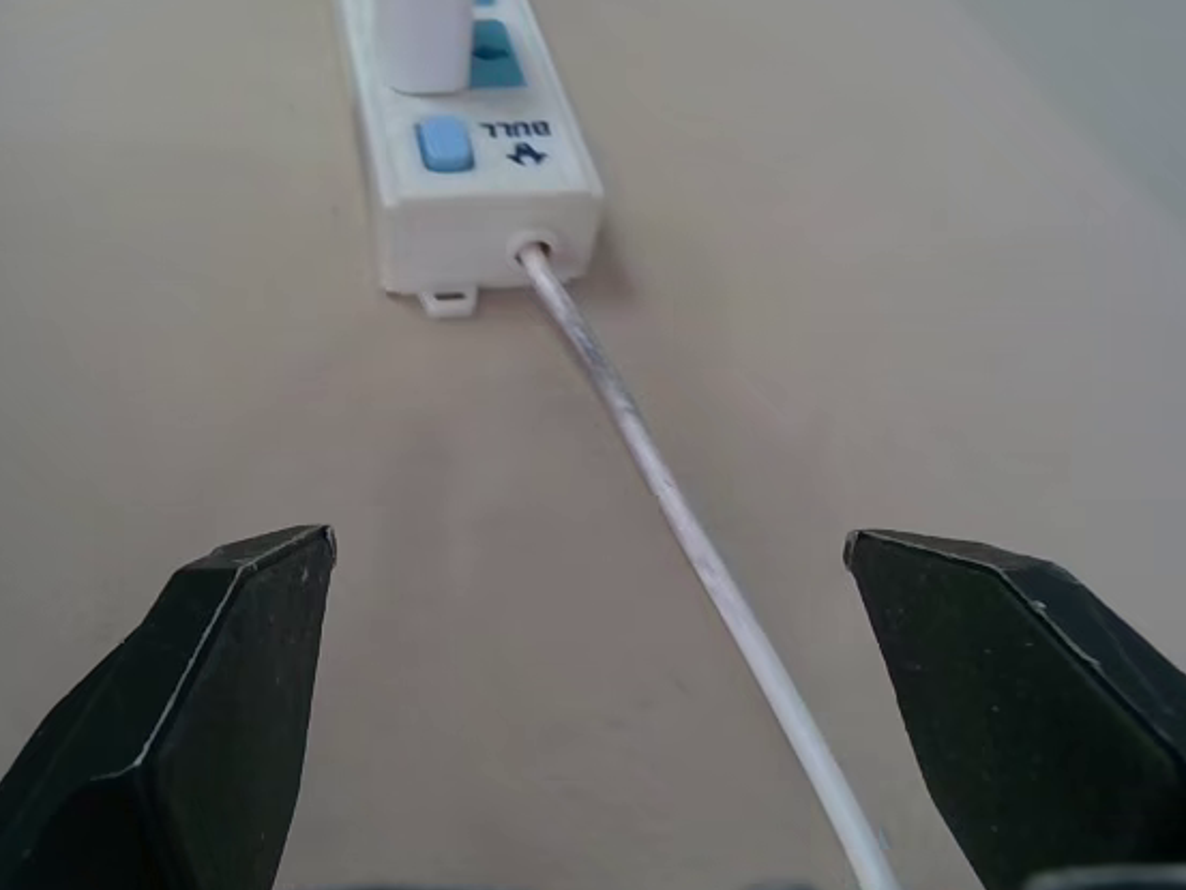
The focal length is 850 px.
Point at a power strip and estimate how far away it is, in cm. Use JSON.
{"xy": [481, 172], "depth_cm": 22.1}
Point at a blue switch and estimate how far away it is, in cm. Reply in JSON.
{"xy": [442, 138], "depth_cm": 22.1}
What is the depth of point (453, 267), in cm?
23.3
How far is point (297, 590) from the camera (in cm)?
8.9
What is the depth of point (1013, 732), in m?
0.071
